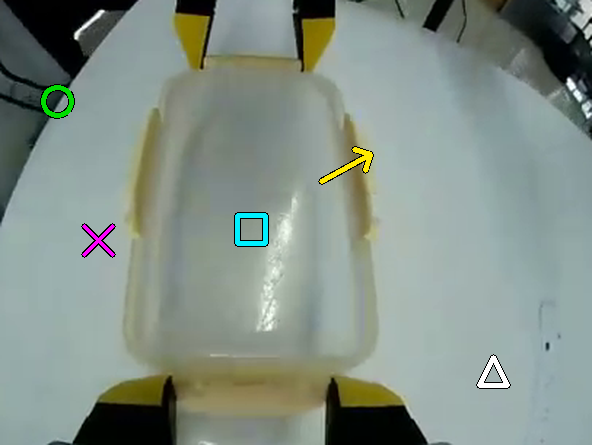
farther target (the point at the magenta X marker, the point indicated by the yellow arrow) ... the point indicated by the yellow arrow
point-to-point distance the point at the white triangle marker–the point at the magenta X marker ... 37 centimeters
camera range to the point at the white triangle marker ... 23 centimeters
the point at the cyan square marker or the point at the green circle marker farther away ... the point at the green circle marker
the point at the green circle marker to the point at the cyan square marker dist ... 29 centimeters
